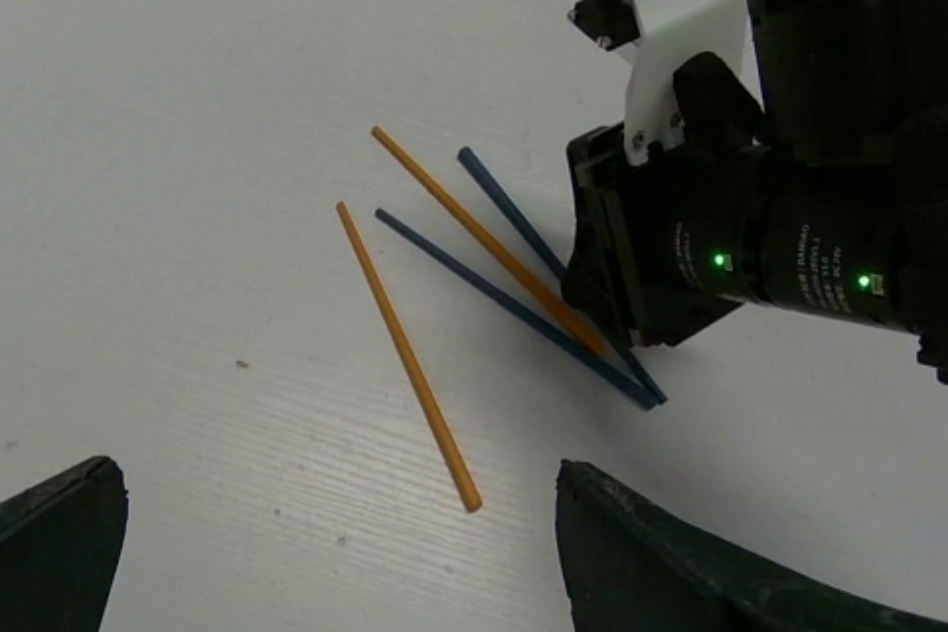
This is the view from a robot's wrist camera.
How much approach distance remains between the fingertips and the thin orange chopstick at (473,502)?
0.120 metres
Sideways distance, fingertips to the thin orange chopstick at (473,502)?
right 0.058 metres
